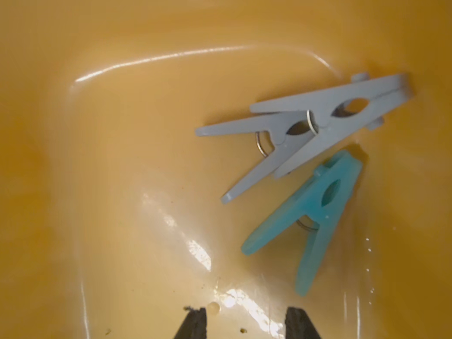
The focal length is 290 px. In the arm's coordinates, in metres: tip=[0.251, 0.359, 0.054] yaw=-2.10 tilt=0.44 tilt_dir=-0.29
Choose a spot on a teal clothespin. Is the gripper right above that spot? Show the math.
Teal clothespin: pixel (309, 213)
Going straight down, the gripper lands at: (256, 275)
Error right in the image ≈ 0.022 m
Error up in the image ≈ 0.027 m
Image right, in the arm's axes = (cos(yaw), sin(yaw)) = (cos(-2.10), sin(-2.10)) = (-0.505, -0.863)
Image up, in the arm's axes = (-sin(yaw), cos(yaw)) = (0.863, -0.505)
Move = error right × image right + error up × image up = 0.022 × (-0.505, -0.863) + 0.027 × (0.863, -0.505) = (0.012, -0.033) m
New position = tip + move = (0.251, 0.359) + (0.012, -0.033) = (0.263, 0.326) m
Length of the move = √(0.012² + (-0.033)²) = 0.035 m
Lined up (within 0.02 m)? 0.035 ≥ 0.02, so no
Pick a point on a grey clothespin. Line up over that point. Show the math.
Grey clothespin: pixel (305, 125)
Going straight down, the gripper lands at: (256, 275)
Error right in the image ≈ 0.019 m
Error up in the image ≈ 0.060 m
Image right, in the arm's axes = (cos(yaw), sin(yaw)) = (cos(-2.10), sin(-2.10)) = (-0.505, -0.863)
Image up, in the arm's axes = (-sin(yaw), cos(yaw)) = (0.863, -0.505)
Move = error right × image right + error up × image up = 0.019 × (-0.505, -0.863) + 0.060 × (0.863, -0.505) = (0.042, -0.047) m
New position = tip + move = (0.251, 0.359) + (0.042, -0.047) = (0.293, 0.312) m
Length of the move = √(0.042² + (-0.047)²) = 0.063 m
Already lined up (within 0.02 m)? 0.063 ≥ 0.02, so no
